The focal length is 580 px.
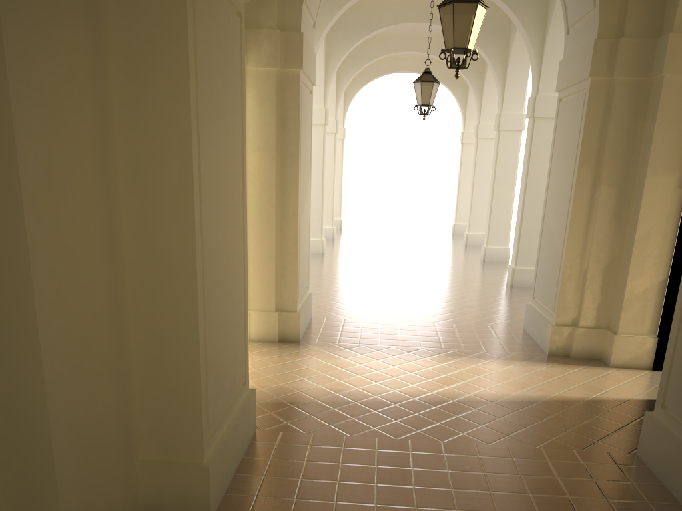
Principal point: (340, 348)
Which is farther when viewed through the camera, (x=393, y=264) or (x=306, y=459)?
(x=393, y=264)

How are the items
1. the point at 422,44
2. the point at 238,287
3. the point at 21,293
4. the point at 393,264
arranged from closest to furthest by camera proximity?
the point at 21,293
the point at 238,287
the point at 393,264
the point at 422,44

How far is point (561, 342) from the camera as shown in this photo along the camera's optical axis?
8110mm

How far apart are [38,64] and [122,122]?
2.54 ft

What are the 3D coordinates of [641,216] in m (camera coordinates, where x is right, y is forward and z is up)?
(3.72, 7.22, 1.63)

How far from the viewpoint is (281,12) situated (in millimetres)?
7203

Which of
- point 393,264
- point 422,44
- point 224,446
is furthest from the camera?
point 422,44

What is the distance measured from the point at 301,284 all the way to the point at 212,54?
4.99 metres

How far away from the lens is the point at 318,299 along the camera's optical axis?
1116cm

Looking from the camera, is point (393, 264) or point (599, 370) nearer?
point (599, 370)

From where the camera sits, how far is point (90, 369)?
3.25 meters

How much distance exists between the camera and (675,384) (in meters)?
4.78

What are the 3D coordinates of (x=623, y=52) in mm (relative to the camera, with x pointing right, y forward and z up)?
(3360, 6948, 3524)

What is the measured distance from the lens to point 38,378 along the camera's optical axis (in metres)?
2.80

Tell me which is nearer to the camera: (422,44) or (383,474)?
(383,474)

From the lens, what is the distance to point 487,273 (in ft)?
48.4

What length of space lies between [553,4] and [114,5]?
10.7 meters

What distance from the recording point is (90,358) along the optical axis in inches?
128

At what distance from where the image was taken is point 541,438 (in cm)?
556

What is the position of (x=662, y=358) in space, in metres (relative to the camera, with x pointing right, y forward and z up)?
(4.19, 7.60, -0.13)

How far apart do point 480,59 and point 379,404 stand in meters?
16.5

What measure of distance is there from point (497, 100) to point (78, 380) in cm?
1900

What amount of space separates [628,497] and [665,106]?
487 centimetres
